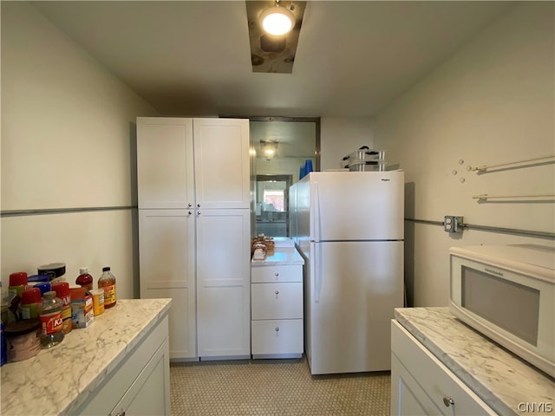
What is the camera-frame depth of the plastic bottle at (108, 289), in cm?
115.8
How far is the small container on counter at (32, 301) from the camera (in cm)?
83.4
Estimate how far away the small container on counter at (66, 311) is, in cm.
90.9
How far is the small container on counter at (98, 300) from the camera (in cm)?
106.8
